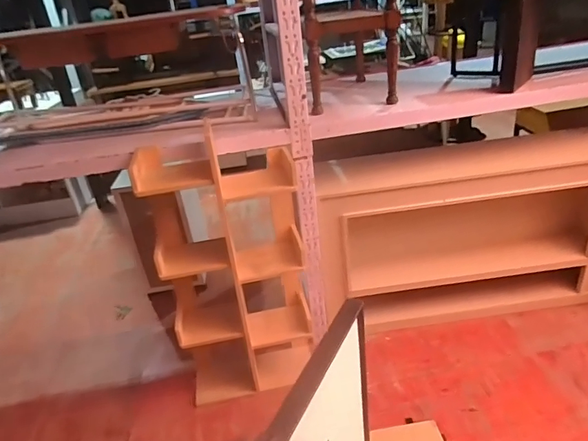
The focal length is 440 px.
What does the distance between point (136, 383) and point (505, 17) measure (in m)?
2.167

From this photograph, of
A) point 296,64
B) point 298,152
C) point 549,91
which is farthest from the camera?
point 549,91

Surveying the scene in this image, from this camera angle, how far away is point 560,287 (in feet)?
6.930

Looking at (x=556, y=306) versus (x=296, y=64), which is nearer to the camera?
(x=296, y=64)

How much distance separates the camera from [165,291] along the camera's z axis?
256.8cm

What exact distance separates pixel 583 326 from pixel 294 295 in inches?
52.03

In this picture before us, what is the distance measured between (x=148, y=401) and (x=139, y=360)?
35.9 cm

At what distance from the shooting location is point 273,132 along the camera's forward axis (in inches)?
66.47

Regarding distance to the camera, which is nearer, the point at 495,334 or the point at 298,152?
the point at 298,152

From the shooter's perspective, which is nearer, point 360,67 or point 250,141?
point 250,141

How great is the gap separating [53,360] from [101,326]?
0.915 feet

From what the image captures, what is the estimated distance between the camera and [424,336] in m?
2.087

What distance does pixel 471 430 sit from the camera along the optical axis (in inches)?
62.67

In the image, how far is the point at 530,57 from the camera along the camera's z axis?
171.1cm

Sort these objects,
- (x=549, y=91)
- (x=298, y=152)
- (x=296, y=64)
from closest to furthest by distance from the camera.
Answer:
(x=296, y=64)
(x=298, y=152)
(x=549, y=91)

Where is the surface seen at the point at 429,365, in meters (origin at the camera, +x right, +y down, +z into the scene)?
(0.626, 0.671, 2.039)

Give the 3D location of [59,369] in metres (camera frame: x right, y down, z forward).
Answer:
(-1.179, 0.749, 2.217)

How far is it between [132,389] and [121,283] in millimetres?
849

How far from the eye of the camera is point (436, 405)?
5.929ft

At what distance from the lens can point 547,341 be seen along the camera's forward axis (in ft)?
6.747

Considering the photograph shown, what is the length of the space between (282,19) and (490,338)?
1631 mm

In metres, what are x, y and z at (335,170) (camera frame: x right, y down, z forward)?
(0.194, -0.233, 2.052)

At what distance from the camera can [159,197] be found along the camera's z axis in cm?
170.0
